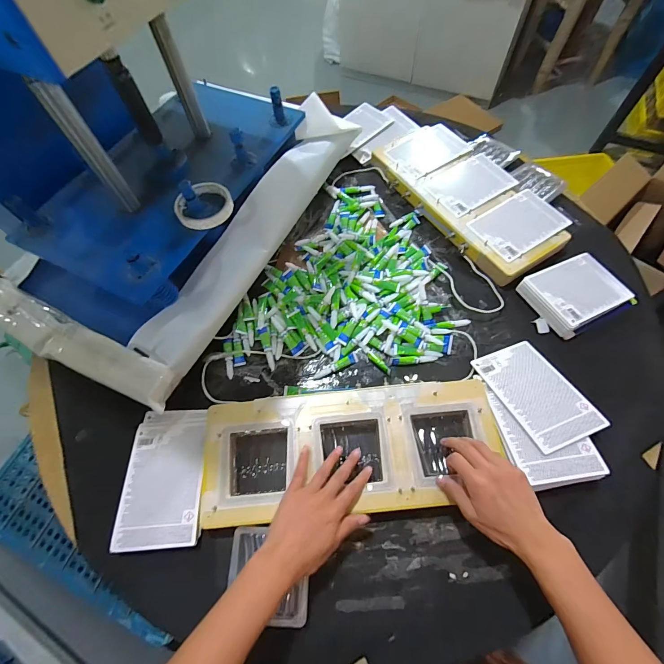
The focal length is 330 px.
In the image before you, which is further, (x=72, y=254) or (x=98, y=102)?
(x=98, y=102)

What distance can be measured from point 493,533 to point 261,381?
38.5 centimetres

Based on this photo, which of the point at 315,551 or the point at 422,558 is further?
the point at 422,558

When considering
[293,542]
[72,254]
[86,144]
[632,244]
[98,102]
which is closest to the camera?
[293,542]

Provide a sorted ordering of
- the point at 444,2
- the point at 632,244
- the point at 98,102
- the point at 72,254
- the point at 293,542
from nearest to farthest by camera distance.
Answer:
1. the point at 293,542
2. the point at 72,254
3. the point at 98,102
4. the point at 632,244
5. the point at 444,2

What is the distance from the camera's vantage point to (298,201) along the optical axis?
660 mm

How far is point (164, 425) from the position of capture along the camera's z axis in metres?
0.542

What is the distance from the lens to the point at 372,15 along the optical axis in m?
1.947

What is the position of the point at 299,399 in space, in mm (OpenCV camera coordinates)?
(-51, 104, 515)

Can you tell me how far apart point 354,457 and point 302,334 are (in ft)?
0.731

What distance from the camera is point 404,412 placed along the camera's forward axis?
0.505 meters

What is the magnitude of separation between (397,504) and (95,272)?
0.564m

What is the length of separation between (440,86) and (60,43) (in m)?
2.465

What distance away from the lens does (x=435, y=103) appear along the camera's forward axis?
2.168 metres

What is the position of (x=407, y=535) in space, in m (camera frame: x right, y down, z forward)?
(0.105, 0.284, 0.466)

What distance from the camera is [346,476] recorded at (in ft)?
1.501

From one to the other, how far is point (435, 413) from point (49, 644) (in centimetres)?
82.0

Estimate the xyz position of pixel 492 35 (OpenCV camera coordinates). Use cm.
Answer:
(86.9, -160.7, 181.3)

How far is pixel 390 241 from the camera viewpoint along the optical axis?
666mm

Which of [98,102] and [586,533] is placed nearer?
[586,533]

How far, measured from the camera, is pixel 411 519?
47.4 centimetres

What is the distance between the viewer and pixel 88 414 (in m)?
0.552

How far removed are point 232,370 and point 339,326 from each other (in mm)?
201
